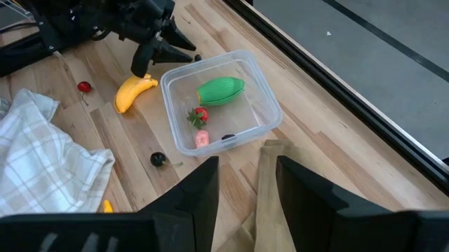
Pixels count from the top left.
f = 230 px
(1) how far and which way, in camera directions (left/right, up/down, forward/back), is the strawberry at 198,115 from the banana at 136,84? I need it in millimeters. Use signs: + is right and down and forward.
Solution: [131, 65, -54]
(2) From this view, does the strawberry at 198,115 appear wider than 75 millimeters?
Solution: No.
